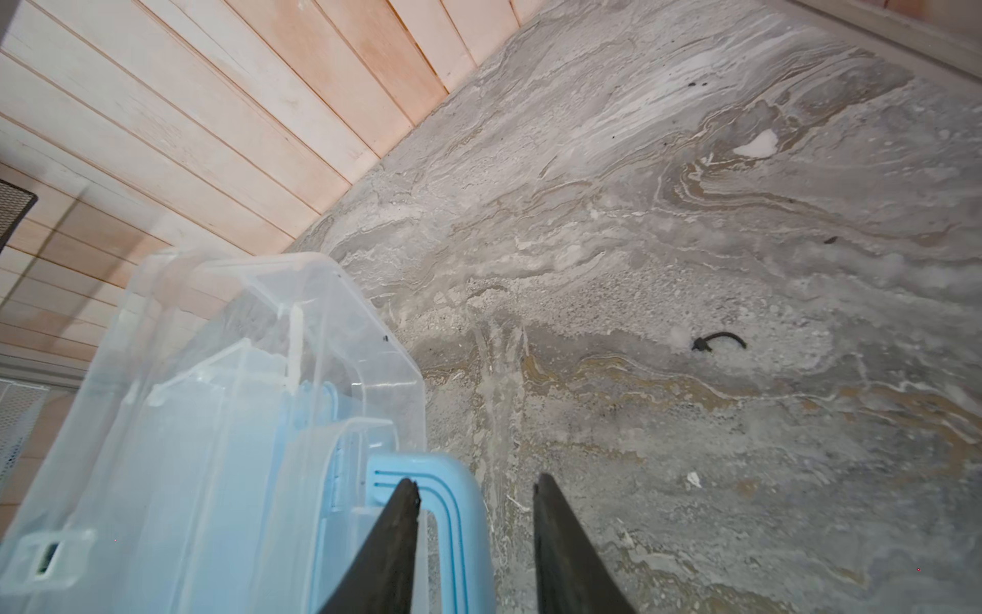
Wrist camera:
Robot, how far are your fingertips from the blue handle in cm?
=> About 1.8 cm straight-line.
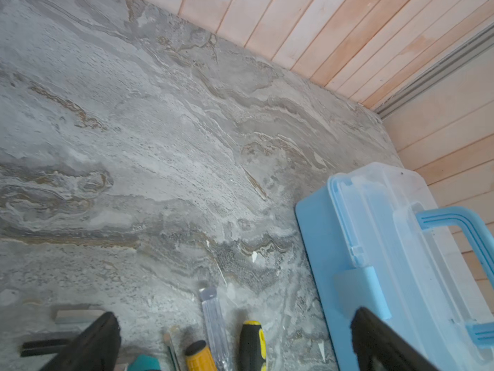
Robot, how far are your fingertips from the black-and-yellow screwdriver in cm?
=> About 15.5 cm straight-line.
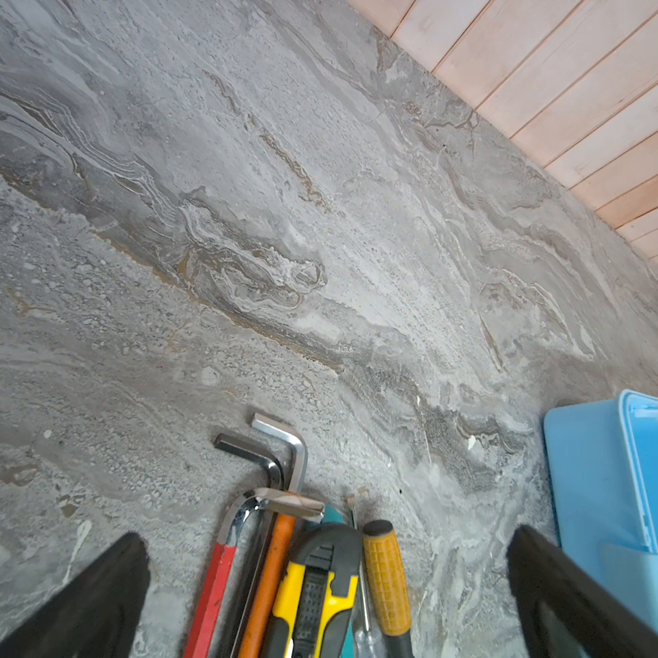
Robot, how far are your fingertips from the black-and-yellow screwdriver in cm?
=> About 15.2 cm straight-line.
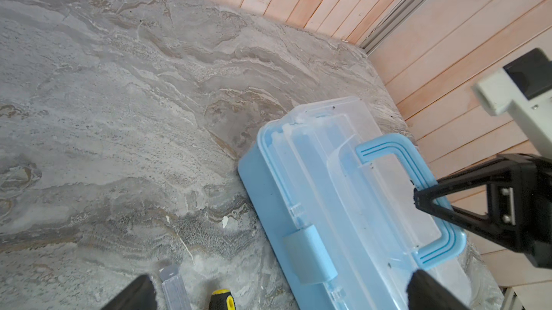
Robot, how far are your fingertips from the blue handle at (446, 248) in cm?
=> About 21.5 cm straight-line.
